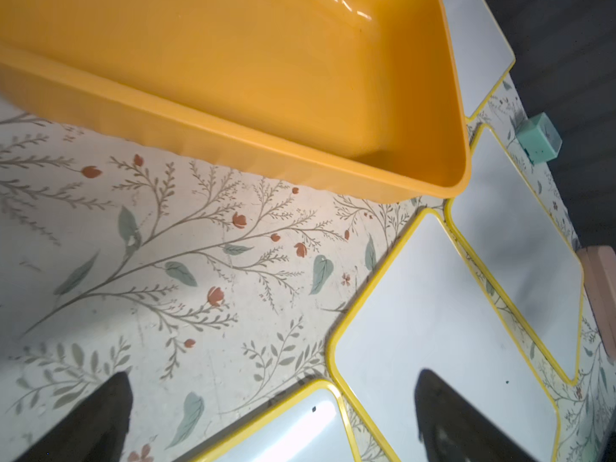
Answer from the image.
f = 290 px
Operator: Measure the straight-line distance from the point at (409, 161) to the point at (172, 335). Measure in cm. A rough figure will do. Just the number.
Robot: 26
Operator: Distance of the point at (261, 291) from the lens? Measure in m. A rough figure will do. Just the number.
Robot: 0.21
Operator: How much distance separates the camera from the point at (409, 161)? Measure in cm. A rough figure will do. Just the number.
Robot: 30
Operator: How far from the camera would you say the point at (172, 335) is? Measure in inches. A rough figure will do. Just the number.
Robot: 7
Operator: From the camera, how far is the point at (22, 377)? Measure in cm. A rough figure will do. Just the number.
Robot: 12
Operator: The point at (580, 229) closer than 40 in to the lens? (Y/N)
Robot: Y.
